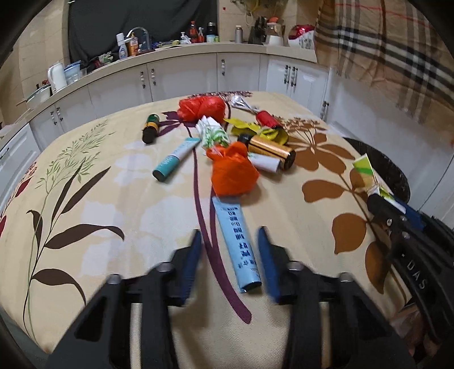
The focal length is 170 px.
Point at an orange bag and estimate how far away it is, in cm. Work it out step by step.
Position in the image: (233, 173)
Edge pixels: (226, 147), (240, 196)
Size in the image = √((240 - 226)² + (196 - 147)²) = 51 px
Real size ≈ 4.5 cm
Distance from the camera = focal length × real size / size in the image = 170 × 4.5 / 51 = 15.0 cm
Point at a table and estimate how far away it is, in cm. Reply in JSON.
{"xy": [99, 213], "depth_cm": 14.4}
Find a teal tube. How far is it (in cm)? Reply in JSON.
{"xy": [174, 159], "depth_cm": 18.6}
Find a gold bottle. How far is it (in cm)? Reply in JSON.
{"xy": [272, 150], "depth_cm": 18.0}
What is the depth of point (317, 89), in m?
0.631
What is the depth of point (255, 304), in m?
0.095
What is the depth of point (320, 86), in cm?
60.3
